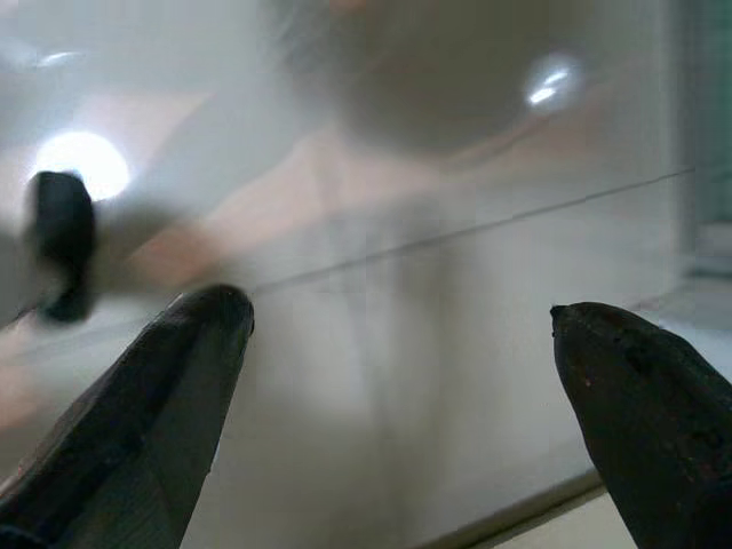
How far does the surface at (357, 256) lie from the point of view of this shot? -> 68.4 cm.
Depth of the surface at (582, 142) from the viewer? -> 85.2 cm.
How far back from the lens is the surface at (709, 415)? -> 6.3 cm.
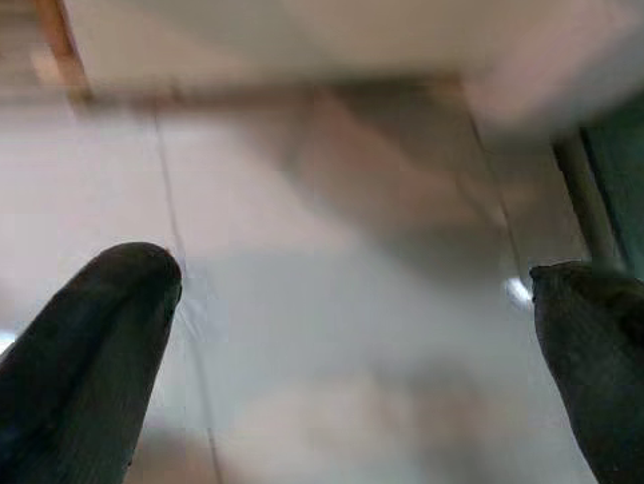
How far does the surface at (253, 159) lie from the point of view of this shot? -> 78.5 cm.
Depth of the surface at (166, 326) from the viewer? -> 9.6 cm.
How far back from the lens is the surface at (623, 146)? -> 86.6 cm.
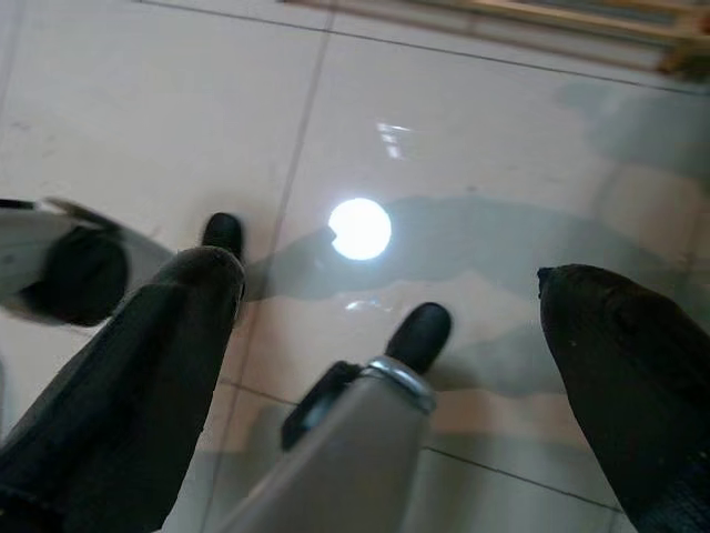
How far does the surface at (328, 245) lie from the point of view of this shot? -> 67.0 cm.
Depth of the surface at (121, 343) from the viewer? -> 6.4 cm.
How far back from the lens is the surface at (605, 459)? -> 7.8 cm.
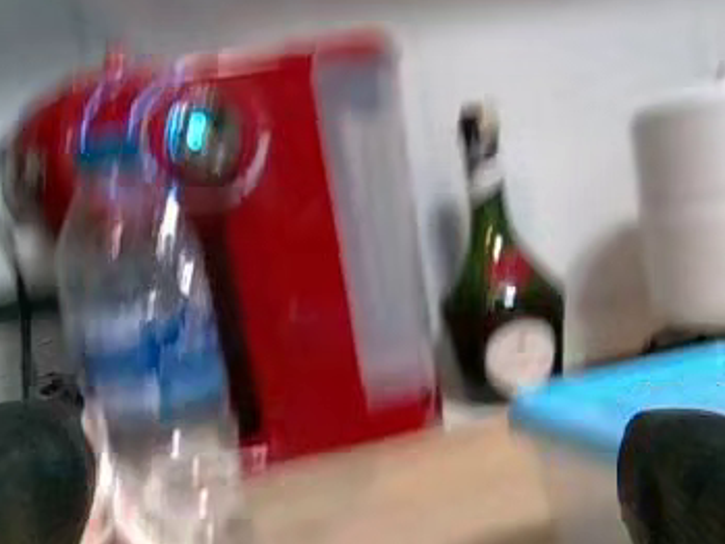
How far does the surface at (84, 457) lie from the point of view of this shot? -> 9.2 cm.
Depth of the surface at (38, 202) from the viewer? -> 51.4 cm.
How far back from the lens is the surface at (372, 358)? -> 52.1 cm.
